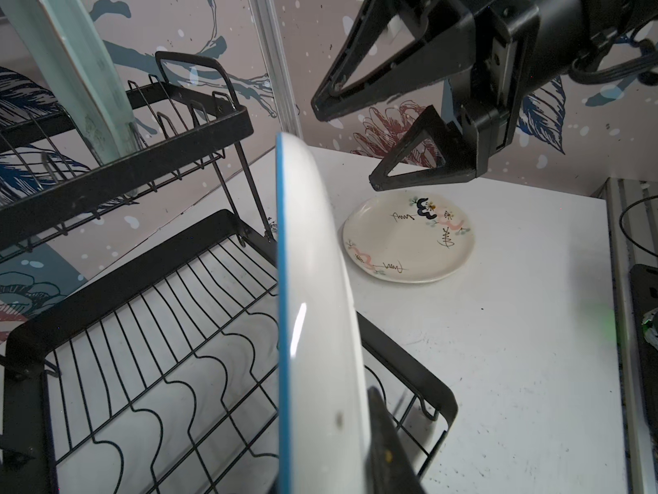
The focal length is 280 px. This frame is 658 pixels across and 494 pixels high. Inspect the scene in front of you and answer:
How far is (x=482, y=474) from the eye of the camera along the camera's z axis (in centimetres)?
23.5

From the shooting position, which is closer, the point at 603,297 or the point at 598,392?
the point at 598,392

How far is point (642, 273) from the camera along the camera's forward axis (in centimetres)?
32.0

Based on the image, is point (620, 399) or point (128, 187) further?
point (620, 399)

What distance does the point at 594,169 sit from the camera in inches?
18.35

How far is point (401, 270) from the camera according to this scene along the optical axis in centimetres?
39.1

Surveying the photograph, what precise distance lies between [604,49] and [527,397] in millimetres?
274

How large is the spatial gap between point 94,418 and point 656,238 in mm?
722

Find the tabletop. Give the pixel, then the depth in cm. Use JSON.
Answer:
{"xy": [505, 363], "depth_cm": 29.1}

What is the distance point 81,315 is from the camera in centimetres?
37.9

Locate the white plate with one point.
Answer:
(316, 299)

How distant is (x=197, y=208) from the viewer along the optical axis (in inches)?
23.70

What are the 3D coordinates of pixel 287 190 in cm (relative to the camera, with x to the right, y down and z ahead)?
(-1.2, -1.6, 8.3)

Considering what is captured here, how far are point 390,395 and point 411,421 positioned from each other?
0.095 ft

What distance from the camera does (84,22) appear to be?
156 millimetres

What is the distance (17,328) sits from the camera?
1.116ft

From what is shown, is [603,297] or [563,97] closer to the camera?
[603,297]

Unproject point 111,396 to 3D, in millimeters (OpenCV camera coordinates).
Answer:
(-239, 153, 322)

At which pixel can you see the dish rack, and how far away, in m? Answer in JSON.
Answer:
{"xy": [99, 183], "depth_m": 0.166}

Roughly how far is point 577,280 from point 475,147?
0.965 feet
